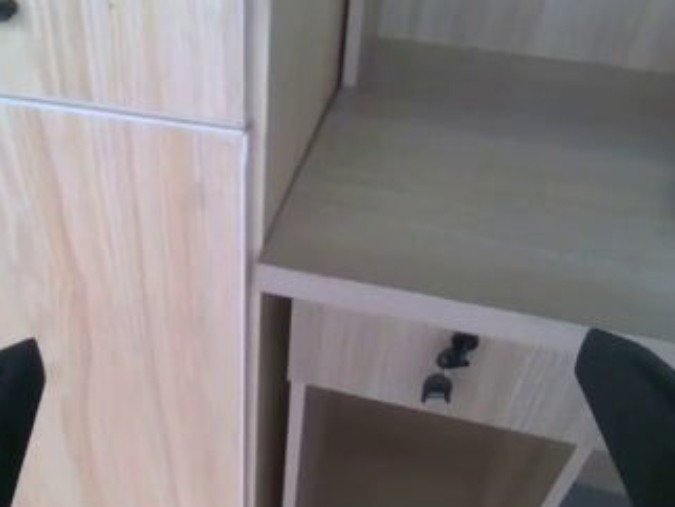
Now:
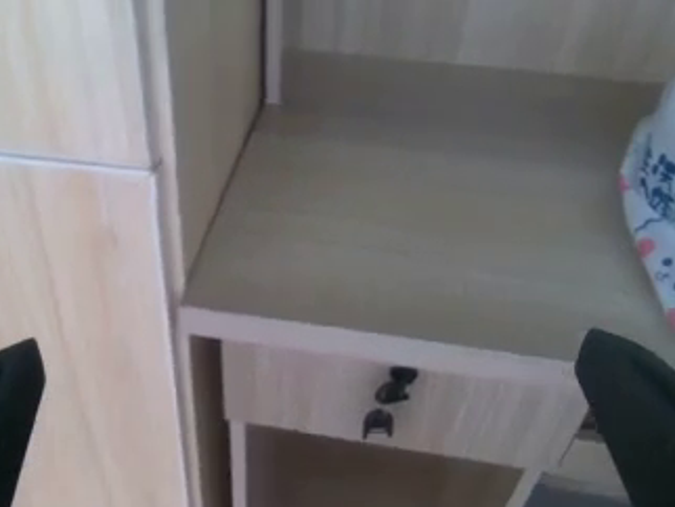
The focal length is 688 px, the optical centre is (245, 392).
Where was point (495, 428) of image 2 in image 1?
[550, 401]
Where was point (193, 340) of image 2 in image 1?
[265, 298]
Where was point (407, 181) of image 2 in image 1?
[477, 162]
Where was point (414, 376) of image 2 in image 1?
[474, 343]
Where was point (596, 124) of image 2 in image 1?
[667, 118]
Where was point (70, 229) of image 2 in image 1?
[162, 184]
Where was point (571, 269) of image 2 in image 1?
[635, 251]
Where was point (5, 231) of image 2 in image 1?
[101, 184]
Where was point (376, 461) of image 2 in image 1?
[421, 448]
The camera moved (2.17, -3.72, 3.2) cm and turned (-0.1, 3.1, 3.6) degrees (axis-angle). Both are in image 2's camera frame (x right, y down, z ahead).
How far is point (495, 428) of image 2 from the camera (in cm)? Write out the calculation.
In image 1: (550, 401)
Lens distortion: small
Corrected for the turn = (550, 401) rotated by (0.1, -3.1, -3.6) degrees = (506, 382)
Shift in y = 382 - 428 = -46 px
Pixels from centre = 382 - 392 = -10 px
Depth = (focal length * move down - pixels from centre * move ahead) / shift = (688 * (-3.72) - (-10) * 3.2) / (-46) = (-2559.36 - (-32)) / (-46) = -2527.36 / (-46) = 54.9 cm
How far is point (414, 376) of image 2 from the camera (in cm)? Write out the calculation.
In image 1: (474, 343)
Lens distortion: small
Corrected for the turn = (474, 343) rotated by (0.1, -3.1, -3.6) degrees = (430, 330)
Shift in y = 330 - 376 = -46 px
Pixels from centre = 330 - 392 = -62 px
Depth = (focal length * move down - pixels from centre * move ahead) / shift = (688 * (-3.72) - (-62) * 3.2) / (-46) = (-2559.36 - (-198.4)) / (-46) = -2360.96 / (-46) = 51.3 cm
